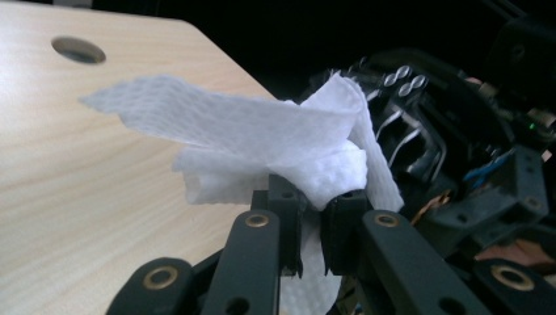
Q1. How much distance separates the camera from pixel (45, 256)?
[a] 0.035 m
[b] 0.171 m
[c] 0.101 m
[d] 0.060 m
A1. [b]

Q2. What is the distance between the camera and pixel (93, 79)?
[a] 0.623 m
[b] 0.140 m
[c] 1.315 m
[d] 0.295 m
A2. [d]

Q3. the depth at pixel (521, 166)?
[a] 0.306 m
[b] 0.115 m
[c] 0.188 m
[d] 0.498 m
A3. [b]

